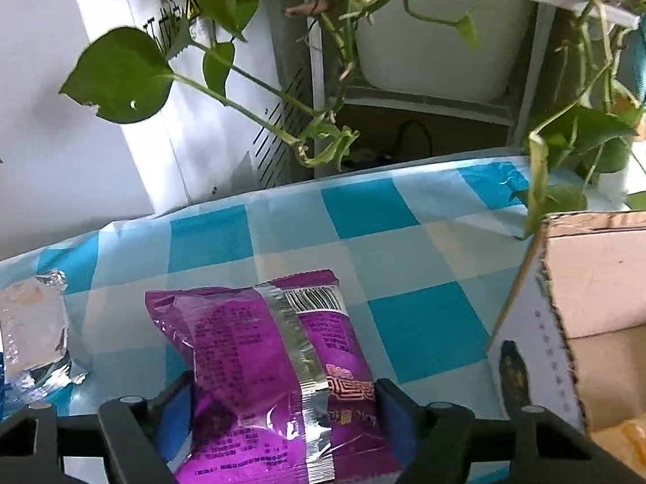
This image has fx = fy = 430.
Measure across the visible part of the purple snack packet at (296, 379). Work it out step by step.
Physical span ≈ 5.6 cm
Opposite edges: (194, 397), (368, 367)
Span in pixels = √((368 − 194)² + (397 − 367)²) = 177 px
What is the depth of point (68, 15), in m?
0.183
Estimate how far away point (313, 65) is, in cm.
43.3
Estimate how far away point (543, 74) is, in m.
0.339
